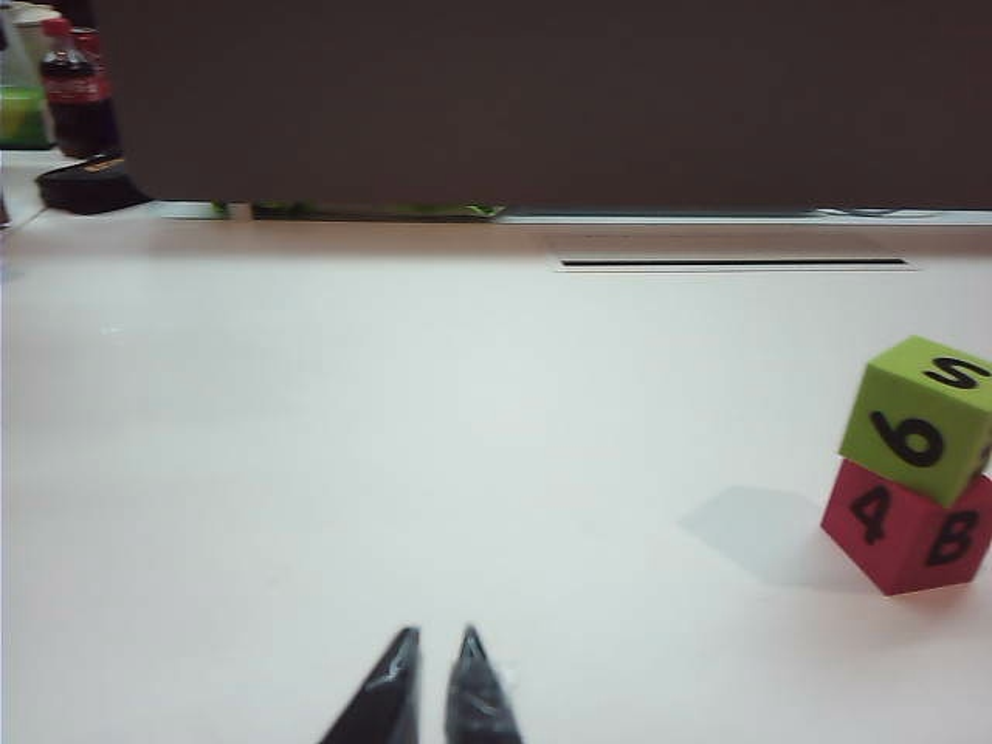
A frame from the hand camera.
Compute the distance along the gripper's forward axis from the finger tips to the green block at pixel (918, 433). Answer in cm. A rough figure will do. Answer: 19 cm ahead.
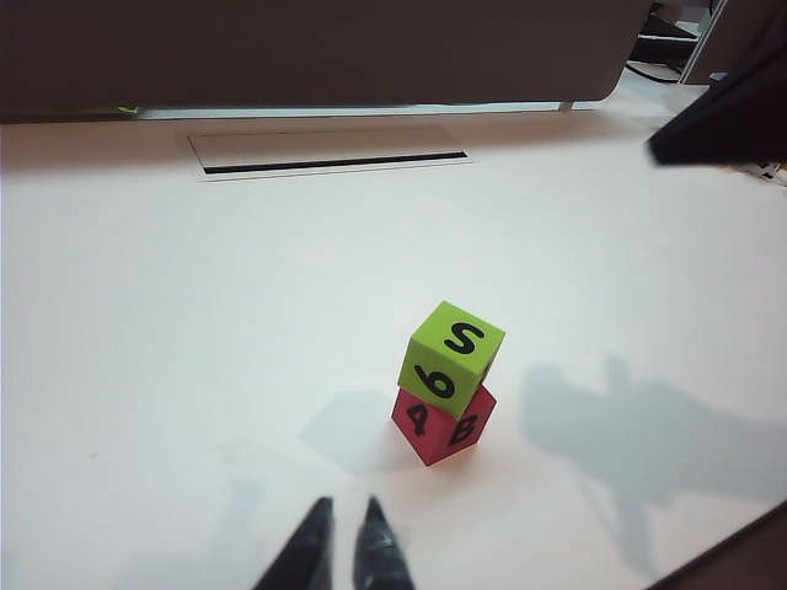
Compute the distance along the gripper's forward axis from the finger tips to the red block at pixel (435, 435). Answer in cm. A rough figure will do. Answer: 23 cm ahead.
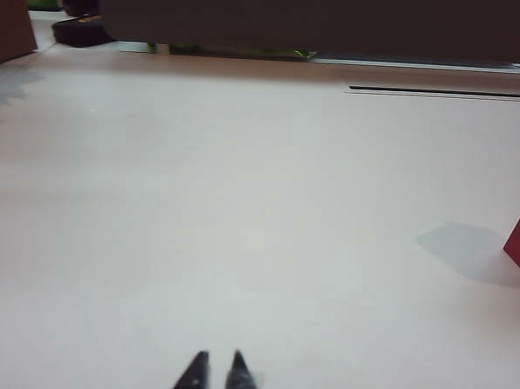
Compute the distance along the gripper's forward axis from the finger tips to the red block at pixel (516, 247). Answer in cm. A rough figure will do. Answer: 20 cm ahead.
